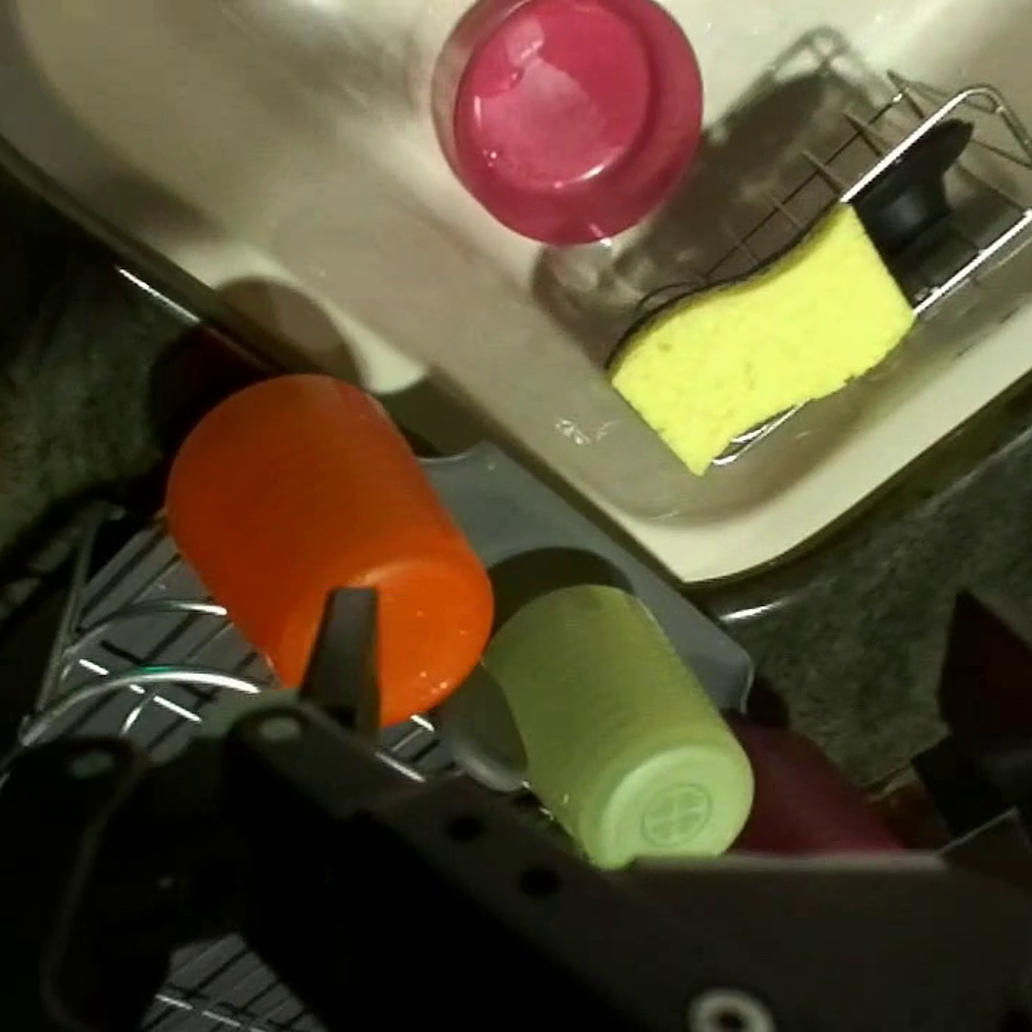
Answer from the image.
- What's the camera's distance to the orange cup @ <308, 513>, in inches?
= 10.3
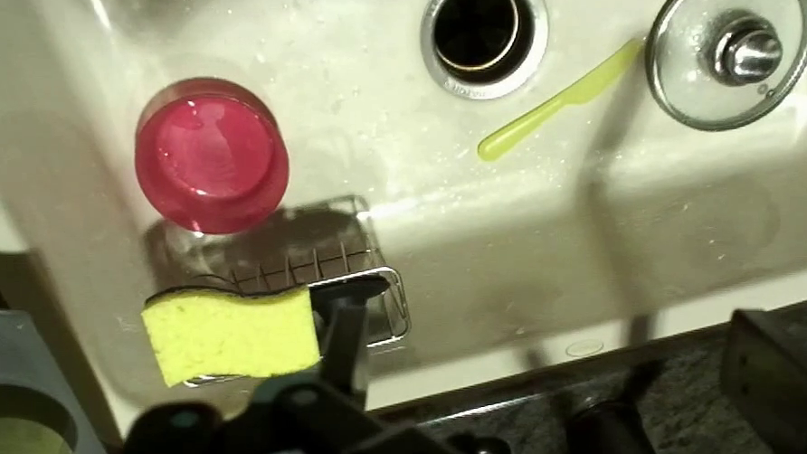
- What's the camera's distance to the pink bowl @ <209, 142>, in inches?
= 22.3
